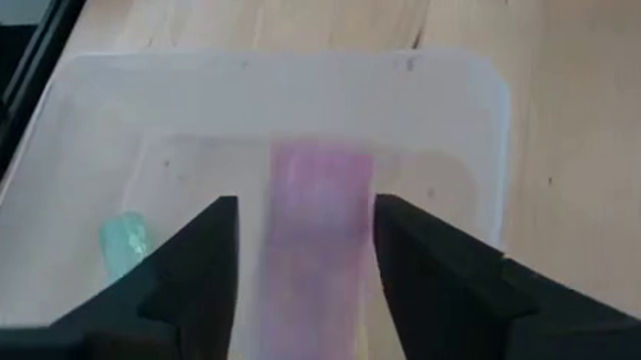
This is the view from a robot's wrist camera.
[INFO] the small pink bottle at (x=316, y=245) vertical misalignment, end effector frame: 6.4cm down.
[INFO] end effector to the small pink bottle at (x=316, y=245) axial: 9.0cm.
